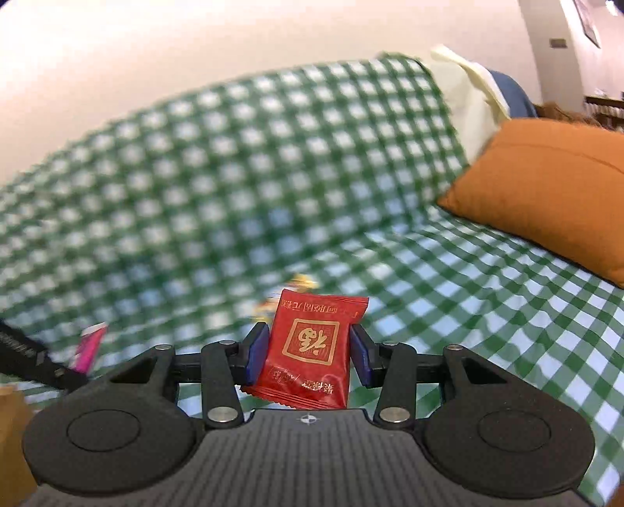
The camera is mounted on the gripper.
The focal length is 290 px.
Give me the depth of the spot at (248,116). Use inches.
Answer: 20.8 inches
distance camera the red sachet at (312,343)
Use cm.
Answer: 12.5 centimeters
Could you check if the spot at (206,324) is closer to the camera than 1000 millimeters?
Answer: Yes
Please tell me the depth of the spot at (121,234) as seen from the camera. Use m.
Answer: 0.492 meters
